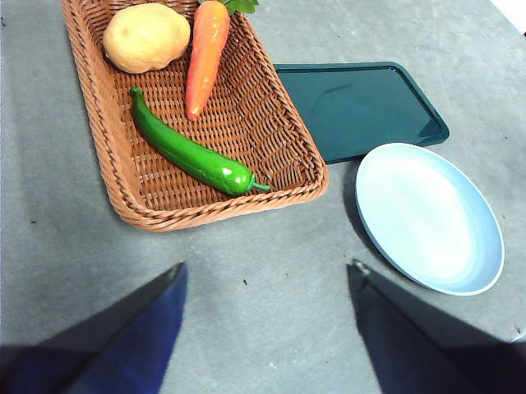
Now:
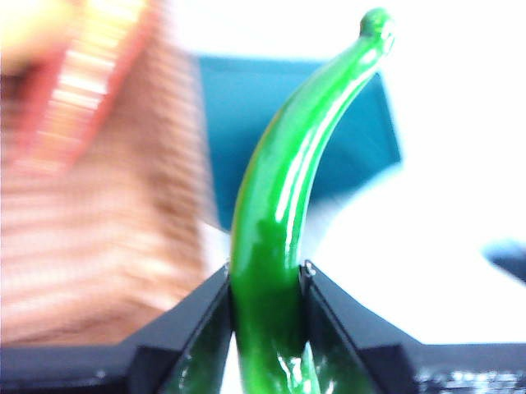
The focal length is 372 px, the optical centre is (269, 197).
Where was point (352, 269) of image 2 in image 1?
[438, 204]
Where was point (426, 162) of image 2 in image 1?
[477, 137]
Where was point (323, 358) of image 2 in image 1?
on the gripper
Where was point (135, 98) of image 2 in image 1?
[267, 78]
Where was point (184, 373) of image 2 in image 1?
on the gripper
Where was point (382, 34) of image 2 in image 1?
out of view
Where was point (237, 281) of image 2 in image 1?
moved
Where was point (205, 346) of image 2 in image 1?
on the gripper
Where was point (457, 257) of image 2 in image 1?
out of view
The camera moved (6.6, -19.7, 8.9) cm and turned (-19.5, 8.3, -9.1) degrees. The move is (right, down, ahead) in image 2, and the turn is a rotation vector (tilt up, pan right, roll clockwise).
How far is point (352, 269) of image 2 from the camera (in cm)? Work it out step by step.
Same point in image 1: (438, 204)
Lens distortion: small
With the camera's turn undone = (438, 204) rotated by (19.5, -8.3, 9.1) degrees = (389, 100)
Disparity in y = 100 - 269 = -169 px
Pixels from centre = 100 - 197 = -97 px
Depth = (focal length * move down - pixels from centre * move ahead) / disparity = (372 * (-19.7) - (-97) * 8.9) / (-169) = (-7328.4 - (-863.3)) / (-169) = -6465.1 / (-169) = 38.3 cm
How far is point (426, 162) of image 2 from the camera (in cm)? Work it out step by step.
Same point in image 1: (477, 137)
Lens distortion: small
With the camera's turn undone = (477, 137) rotated by (19.5, -8.3, 9.1) degrees = (445, 37)
Disparity in y = 37 - 162 = -125 px
Pixels from centre = 37 - 197 = -160 px
Depth = (focal length * move down - pixels from centre * move ahead) / disparity = (372 * (-19.7) - (-160) * 8.9) / (-125) = (-7328.4 - (-1424)) / (-125) = -5904.4 / (-125) = 47.2 cm
